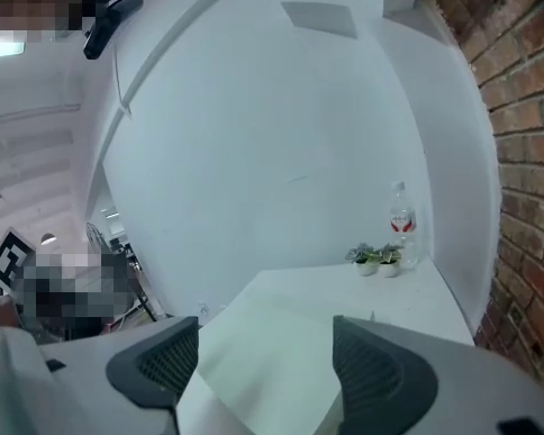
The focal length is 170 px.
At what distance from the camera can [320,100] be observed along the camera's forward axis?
1.623 feet

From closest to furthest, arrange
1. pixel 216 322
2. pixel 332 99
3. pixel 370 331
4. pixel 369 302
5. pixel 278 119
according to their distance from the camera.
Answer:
pixel 370 331, pixel 369 302, pixel 216 322, pixel 332 99, pixel 278 119

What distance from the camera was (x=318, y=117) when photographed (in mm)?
513

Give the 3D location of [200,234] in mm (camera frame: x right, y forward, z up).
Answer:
(-399, 894, -90)

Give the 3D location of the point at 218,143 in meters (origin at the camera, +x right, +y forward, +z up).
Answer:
(-0.226, 0.693, 0.327)

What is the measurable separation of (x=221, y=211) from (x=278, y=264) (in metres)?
0.358

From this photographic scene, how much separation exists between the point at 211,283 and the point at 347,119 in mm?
1074

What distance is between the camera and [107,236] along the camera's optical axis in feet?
9.507

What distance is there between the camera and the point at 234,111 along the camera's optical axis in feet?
2.053

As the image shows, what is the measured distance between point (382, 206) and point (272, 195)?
38.2cm

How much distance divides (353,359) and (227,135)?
764mm

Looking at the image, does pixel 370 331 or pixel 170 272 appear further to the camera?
pixel 170 272

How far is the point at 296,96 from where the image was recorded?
1.707 feet

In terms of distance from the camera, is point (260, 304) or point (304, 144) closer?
point (260, 304)

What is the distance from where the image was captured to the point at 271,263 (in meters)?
0.736

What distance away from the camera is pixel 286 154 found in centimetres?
59.0

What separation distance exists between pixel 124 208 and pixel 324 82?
6.121 ft

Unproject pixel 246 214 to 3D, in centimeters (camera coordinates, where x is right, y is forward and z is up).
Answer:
(-10.8, 72.4, 1.5)

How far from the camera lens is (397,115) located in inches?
15.82

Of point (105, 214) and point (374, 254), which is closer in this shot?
point (374, 254)

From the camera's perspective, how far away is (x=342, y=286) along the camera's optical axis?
425mm

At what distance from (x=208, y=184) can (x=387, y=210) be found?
73.5 centimetres

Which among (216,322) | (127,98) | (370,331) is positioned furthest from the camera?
(127,98)
